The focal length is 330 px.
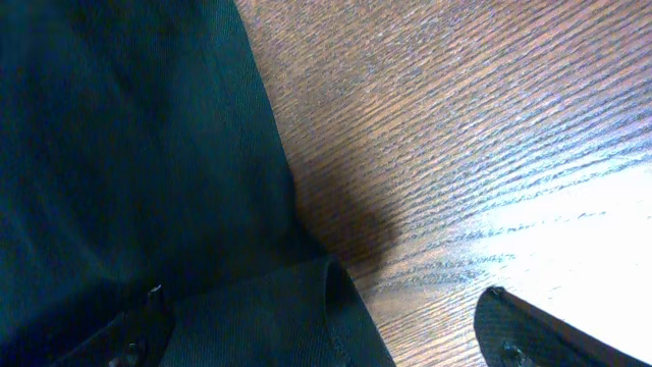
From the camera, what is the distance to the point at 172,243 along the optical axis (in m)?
0.14

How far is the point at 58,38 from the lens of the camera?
138mm

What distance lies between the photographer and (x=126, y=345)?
76mm

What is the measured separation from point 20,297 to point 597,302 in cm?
25.5

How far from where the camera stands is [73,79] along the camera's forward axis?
14.1cm

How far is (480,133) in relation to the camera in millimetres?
122

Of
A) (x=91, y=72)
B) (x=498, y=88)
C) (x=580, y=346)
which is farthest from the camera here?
(x=91, y=72)

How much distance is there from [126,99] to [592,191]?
186 mm

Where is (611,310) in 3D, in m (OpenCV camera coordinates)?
(0.107, 0.048, 0.121)

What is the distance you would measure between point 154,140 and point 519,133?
0.476ft

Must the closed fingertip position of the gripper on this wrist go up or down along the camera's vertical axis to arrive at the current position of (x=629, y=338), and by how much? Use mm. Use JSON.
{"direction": "down", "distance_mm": 23}

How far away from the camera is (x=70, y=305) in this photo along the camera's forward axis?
159 millimetres

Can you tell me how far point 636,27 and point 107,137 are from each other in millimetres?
205

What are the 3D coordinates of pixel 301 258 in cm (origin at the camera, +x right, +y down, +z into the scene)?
(-0.9, 3.1, 13.6)

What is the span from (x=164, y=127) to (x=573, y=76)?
0.16m

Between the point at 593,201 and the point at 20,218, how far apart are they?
244 mm

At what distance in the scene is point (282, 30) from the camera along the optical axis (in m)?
0.13

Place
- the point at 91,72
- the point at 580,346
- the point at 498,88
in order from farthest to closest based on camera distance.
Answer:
the point at 91,72 → the point at 498,88 → the point at 580,346

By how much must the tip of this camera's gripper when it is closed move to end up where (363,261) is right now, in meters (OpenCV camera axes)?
(0.017, -0.003, 0.040)

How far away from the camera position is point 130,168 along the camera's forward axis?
144 millimetres

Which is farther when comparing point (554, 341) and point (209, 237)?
point (209, 237)

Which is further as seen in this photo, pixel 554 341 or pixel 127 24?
pixel 127 24

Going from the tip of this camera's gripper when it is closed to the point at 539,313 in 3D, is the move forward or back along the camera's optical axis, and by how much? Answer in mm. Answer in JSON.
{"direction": "back", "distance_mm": 22}

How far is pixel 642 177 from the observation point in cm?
11.5

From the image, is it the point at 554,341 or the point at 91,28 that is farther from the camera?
the point at 91,28

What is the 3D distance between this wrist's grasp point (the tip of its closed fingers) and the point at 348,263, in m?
0.04

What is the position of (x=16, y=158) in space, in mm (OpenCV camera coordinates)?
(-141, -11, 151)
